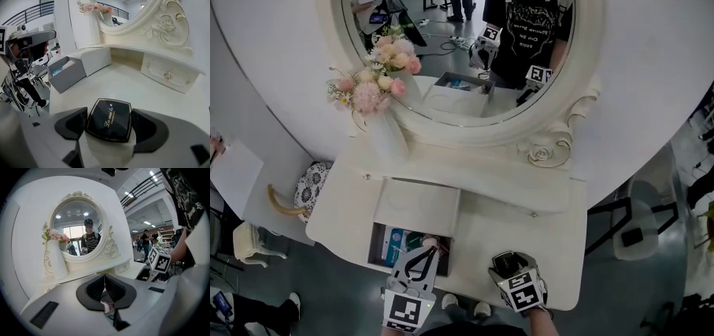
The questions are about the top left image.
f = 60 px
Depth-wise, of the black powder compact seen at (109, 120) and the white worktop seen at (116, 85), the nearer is the black powder compact.
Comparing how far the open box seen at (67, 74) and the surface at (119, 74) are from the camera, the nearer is the open box seen at (67, 74).
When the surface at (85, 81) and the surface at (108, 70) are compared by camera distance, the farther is the surface at (108, 70).
